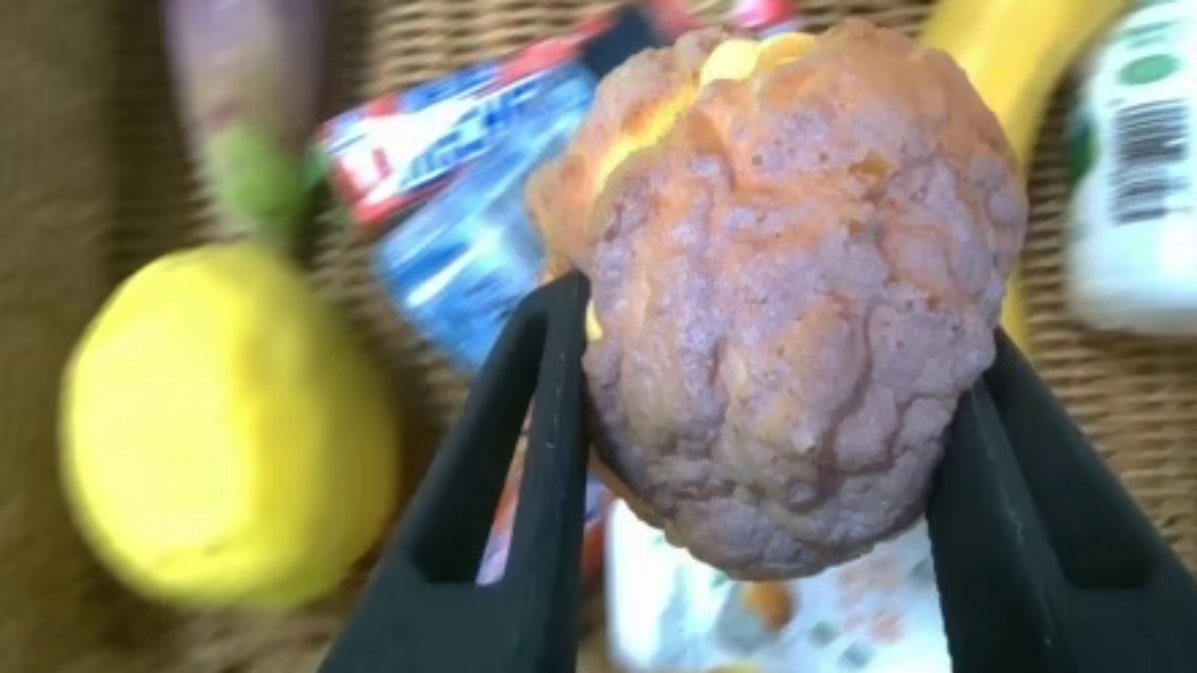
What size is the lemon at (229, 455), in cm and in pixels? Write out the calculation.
Actual size ≈ 7.7 cm
Edges: (229, 245), (229, 603)
Size in the image = 603 - 245 = 358 px
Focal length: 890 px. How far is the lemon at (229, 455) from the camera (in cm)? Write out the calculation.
Distance = focal length · actual size / size in the image = 890 · 7.7 / 358 = 19.1 cm
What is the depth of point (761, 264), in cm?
10.1
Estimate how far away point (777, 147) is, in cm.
10.6
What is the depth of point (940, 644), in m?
0.167
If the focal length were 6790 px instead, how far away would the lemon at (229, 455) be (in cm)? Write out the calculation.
Distance = focal length · actual size / size in the image = 6790 · 7.7 / 358 = 146.0 cm
